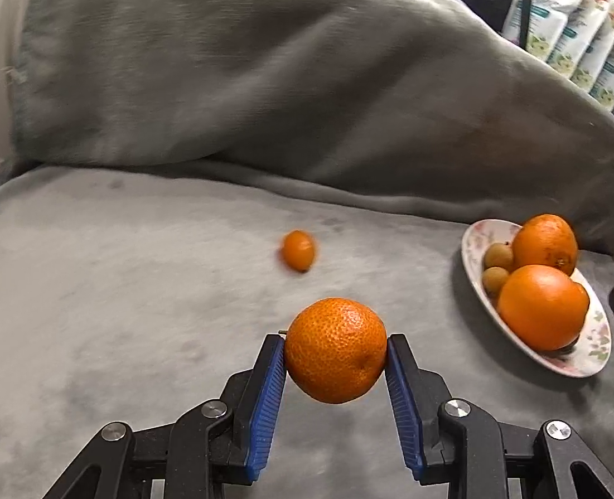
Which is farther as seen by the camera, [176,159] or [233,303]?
[176,159]

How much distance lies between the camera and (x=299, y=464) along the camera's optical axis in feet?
0.474

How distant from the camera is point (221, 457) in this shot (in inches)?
2.52

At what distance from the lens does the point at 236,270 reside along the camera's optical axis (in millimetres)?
226

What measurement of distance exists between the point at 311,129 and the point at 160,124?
0.127 meters

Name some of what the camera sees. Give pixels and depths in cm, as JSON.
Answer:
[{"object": "mandarin", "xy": [336, 352], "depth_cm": 10.2}, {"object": "plate", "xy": [597, 359], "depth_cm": 19.7}, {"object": "grey blanket", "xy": [119, 303], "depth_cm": 18.5}, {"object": "raised backrest", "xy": [257, 69], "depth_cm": 22.6}, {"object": "small orange fruit", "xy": [297, 250], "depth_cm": 23.3}]

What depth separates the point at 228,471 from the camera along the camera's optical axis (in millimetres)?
62

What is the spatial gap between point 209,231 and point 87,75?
0.174 metres

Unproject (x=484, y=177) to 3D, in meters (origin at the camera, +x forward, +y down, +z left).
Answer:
(0.312, -0.075, -0.181)

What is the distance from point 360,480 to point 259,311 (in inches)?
4.52

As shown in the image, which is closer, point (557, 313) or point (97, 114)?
point (557, 313)

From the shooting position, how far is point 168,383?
16.0cm

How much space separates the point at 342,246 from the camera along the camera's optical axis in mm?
267

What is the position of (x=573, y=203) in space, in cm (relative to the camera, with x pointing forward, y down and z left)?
(33.6, -6.1, -33.5)

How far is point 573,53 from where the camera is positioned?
1.148 ft

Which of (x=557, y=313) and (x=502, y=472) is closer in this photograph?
(x=502, y=472)

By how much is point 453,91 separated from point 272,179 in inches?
6.91

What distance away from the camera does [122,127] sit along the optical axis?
248 mm
